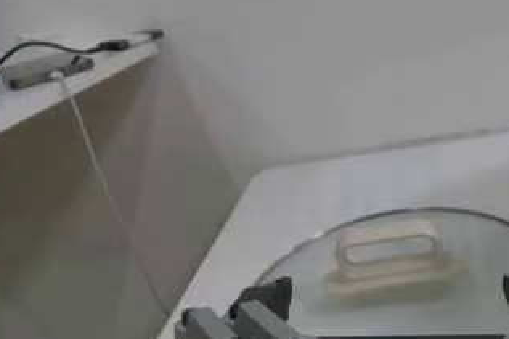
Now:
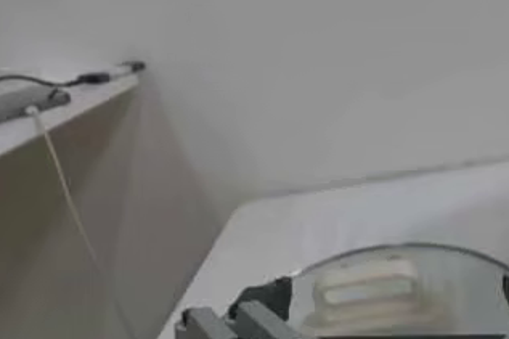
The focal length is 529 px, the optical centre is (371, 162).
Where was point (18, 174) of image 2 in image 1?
[41, 141]
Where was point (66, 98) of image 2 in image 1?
[89, 64]
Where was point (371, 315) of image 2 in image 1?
[392, 273]
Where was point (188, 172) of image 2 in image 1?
[207, 139]
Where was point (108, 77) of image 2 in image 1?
[128, 45]
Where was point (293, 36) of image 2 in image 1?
[310, 2]
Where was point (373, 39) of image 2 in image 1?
[391, 5]
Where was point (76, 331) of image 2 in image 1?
[99, 295]
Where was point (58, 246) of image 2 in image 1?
[81, 212]
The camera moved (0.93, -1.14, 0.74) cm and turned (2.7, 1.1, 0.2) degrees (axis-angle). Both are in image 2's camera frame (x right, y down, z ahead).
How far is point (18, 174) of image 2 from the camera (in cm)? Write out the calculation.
Match in image 1: (41, 141)
Lens distortion: small
Corrected for the turn = (41, 141) rotated by (-2.7, -1.1, -0.2) degrees = (27, 167)
Parallax in x = 27 − 18 = 9 px, too small to triangulate
Depth ≈ 78.6 cm
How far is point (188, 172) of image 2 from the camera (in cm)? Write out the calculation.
Match in image 1: (207, 139)
Lens distortion: small
Corrected for the turn = (207, 139) rotated by (-2.7, -1.1, -0.2) degrees = (196, 164)
Parallax in x = 196 − 188 = 8 px, too small to triangulate
Depth ≈ 76.9 cm
